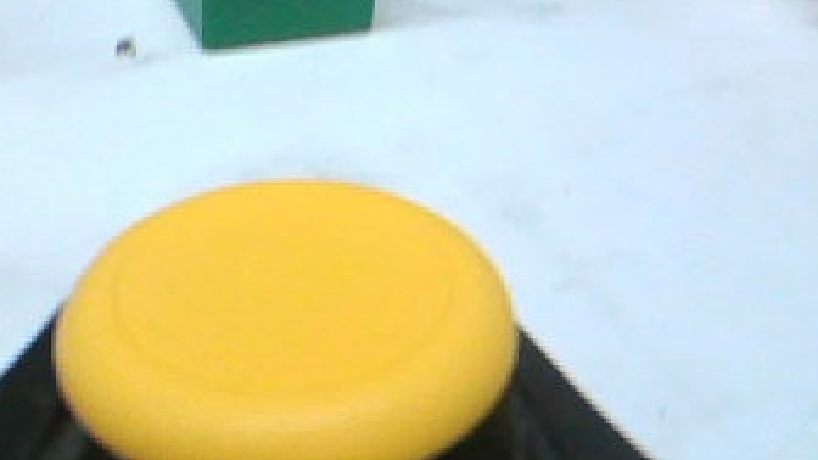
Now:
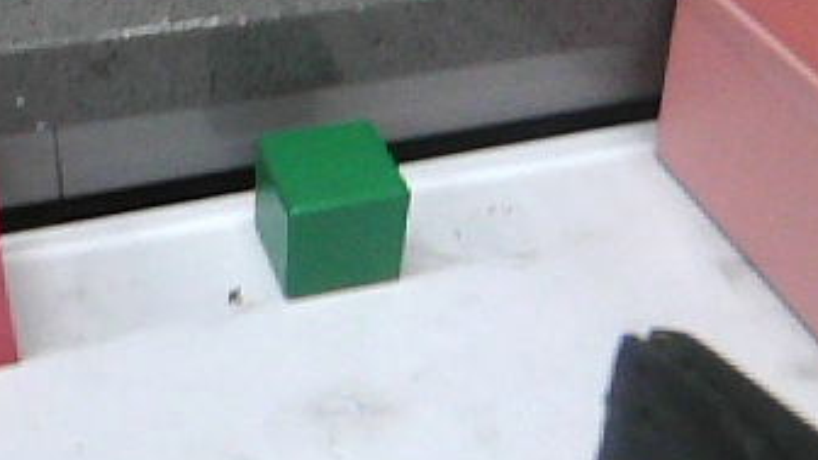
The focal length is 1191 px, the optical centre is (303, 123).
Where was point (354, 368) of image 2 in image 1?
[308, 134]
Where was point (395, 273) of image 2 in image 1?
[365, 24]
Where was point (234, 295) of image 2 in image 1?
[125, 46]
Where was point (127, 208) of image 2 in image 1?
out of view
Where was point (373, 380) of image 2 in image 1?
[338, 148]
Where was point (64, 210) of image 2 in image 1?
out of view
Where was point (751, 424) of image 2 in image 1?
on the gripper
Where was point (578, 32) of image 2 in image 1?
out of view
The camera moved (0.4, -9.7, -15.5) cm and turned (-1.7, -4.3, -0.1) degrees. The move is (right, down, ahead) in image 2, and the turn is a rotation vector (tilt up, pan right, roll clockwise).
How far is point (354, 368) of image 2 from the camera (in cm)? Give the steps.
Same point in image 1: (308, 134)
Lens distortion: small
Without the rotation = (308, 134) rotated by (1.7, 4.3, 0.1) degrees = (398, 99)
Parallax in y = 99 - 368 = -269 px
Pixels from centre = 99 - 123 = -24 px
Depth = (focal length × move down - pixels from centre × move ahead) / parallax = (1191 × (-9.7) - (-24) × (-15.5)) / (-269) = (-11552.7 - 372) / (-269) = -11924.7 / (-269) = 44.3 cm
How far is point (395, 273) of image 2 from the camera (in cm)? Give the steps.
Same point in image 1: (365, 24)
Lens distortion: small
Without the rotation = (365, 24) rotated by (1.7, 4.3, 0.1) degrees = (456, -12)
Parallax in y = -12 - 273 = -285 px
Pixels from centre = -12 - 123 = -135 px
Depth = (focal length × move down - pixels from centre × move ahead) / parallax = (1191 × (-9.7) - (-135) × (-15.5)) / (-285) = (-11552.7 - 2092.5) / (-285) = -13645.2 / (-285) = 47.9 cm
